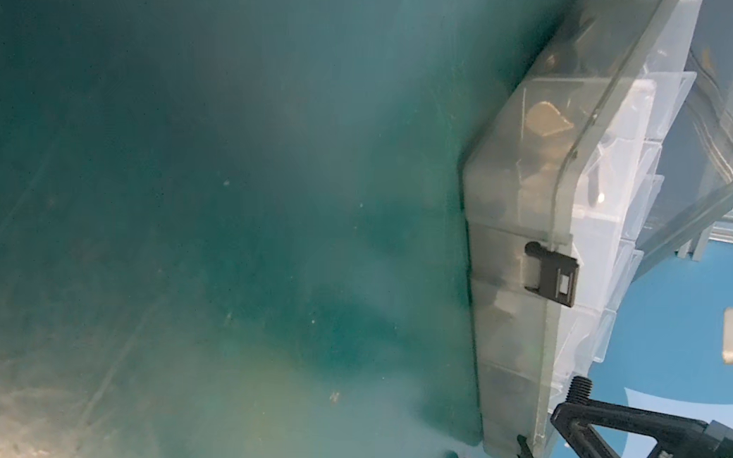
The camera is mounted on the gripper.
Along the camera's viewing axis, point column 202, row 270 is 11.8 cm out.
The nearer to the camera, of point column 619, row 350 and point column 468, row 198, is point column 468, row 198.
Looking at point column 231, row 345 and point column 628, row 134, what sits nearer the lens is point column 231, row 345.
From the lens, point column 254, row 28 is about 11.8 cm away.
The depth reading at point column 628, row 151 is 24.4 cm.
